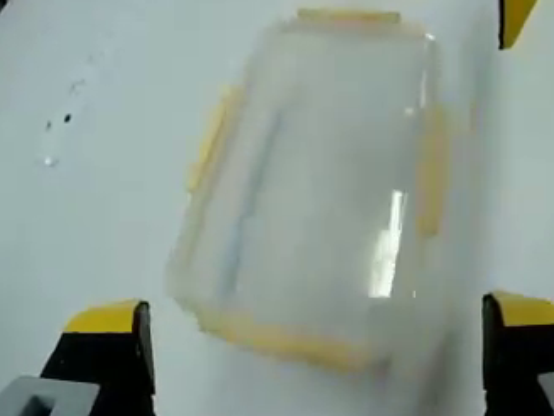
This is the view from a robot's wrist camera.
How far from the surface at <404, 95> is the surface at <117, 251> in centimetres? Round it. Answer in JSON.
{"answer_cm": 25}

For this image, is the surface at <117, 251> less than 34 cm away from the camera? Answer in JSON.
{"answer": true}

Compared with the surface at <244, 7>, is the surface at <404, 95> closer to the camera? Answer in JSON.
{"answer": true}

The surface at <54, 90> farther than the surface at <499, 303> by in centimetres? Round it. Answer in JSON.
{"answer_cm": 27}

